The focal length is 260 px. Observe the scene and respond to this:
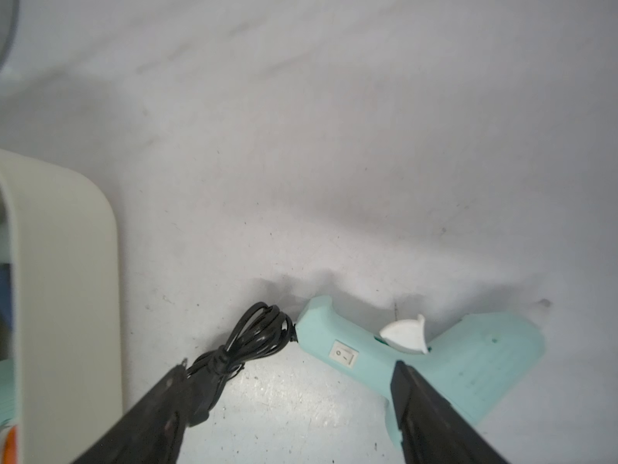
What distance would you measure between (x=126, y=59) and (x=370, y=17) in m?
0.18

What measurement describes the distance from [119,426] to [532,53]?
25.7cm

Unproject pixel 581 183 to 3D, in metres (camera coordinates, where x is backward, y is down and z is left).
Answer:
(-0.165, -0.027, -0.162)

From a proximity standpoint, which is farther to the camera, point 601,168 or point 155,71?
point 155,71

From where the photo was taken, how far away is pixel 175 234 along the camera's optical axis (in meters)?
0.18

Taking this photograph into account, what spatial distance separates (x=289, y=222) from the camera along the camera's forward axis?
17.8 cm

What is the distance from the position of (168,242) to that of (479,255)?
0.21 metres

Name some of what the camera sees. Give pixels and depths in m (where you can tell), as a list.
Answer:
- box wall (65, 281)
- mint glue gun (455, 362): 0.147 m
- cord (250, 336)

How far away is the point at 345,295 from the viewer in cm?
17.6

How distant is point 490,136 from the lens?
0.17m

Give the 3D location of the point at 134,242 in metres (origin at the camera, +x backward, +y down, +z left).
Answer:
(-0.187, 0.007, 0.132)

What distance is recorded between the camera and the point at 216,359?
0.16m

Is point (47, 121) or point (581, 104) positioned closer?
point (581, 104)

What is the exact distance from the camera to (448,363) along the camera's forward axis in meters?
0.15

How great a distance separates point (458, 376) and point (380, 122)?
14.7 centimetres

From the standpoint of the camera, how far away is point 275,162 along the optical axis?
0.18 m

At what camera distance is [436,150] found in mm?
171
